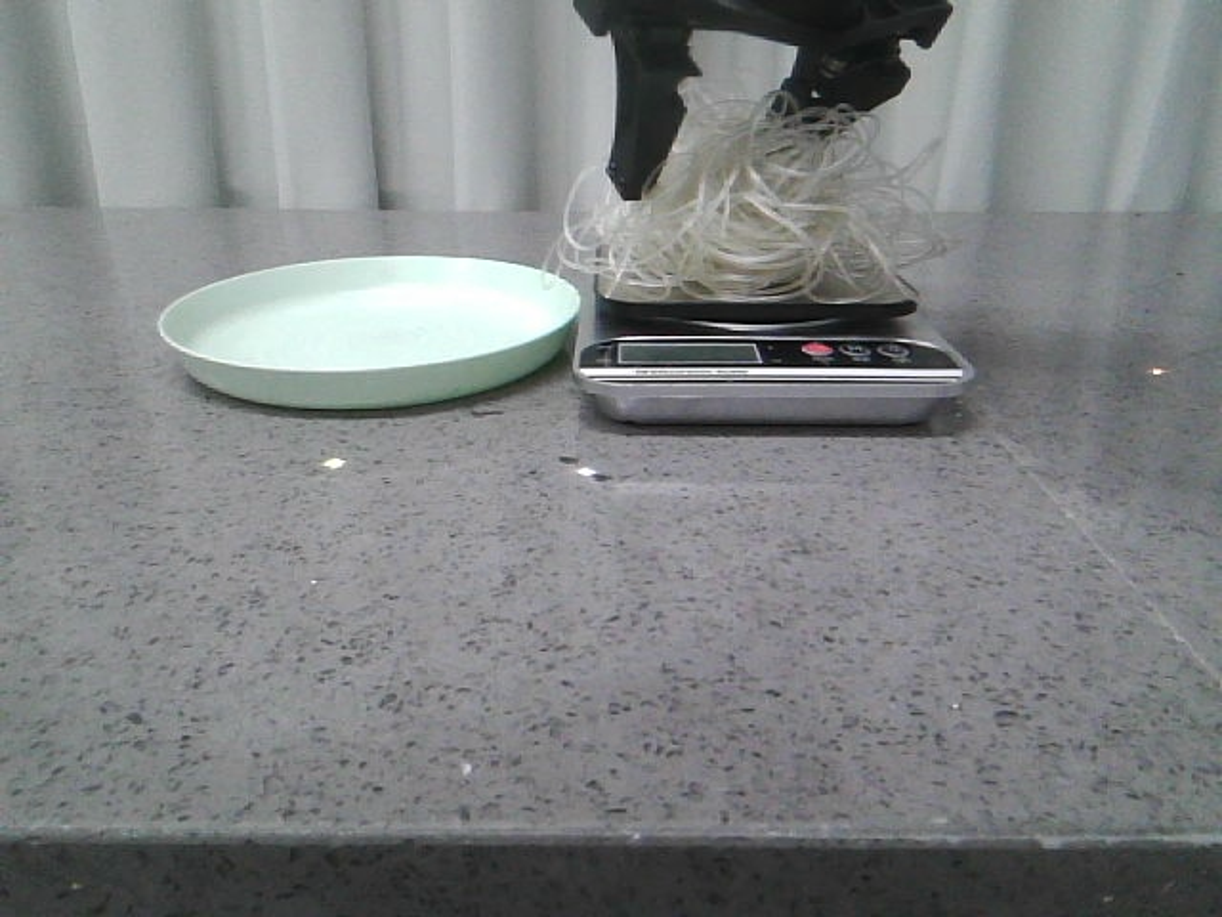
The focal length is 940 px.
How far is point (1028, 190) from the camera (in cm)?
82.2
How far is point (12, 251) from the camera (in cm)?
79.2
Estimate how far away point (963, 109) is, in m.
0.733
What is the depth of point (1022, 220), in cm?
83.1
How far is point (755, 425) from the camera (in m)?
0.345
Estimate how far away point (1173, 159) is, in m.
0.749
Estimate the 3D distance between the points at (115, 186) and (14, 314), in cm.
15.1
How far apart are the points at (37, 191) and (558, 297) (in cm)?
57.7
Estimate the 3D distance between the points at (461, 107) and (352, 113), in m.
0.089
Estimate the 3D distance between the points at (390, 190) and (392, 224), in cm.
2.9
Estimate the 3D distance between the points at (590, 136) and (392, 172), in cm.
18.0
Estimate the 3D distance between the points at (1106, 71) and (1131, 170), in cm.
9.3
